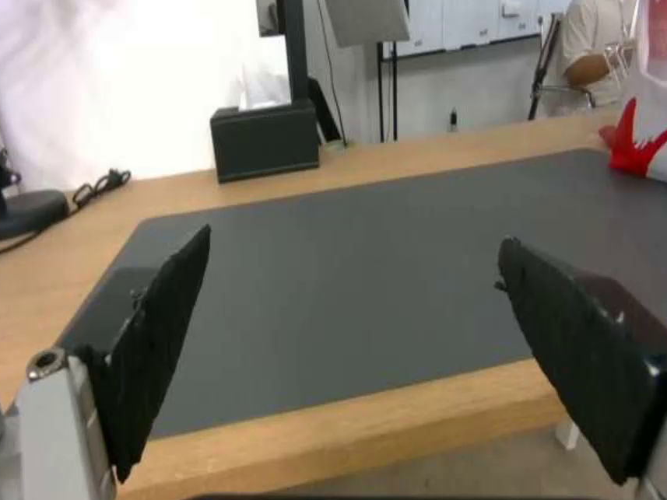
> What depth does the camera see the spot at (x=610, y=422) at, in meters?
0.087 m from the camera.
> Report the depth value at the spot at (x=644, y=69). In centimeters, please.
I'd say 48.6 cm.
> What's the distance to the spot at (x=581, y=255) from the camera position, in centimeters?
Looks like 40.3 cm.
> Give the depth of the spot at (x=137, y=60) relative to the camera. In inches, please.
29.7 in.
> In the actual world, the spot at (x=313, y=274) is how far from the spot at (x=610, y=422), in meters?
They're about 0.349 m apart.
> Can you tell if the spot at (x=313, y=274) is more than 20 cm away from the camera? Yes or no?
Yes
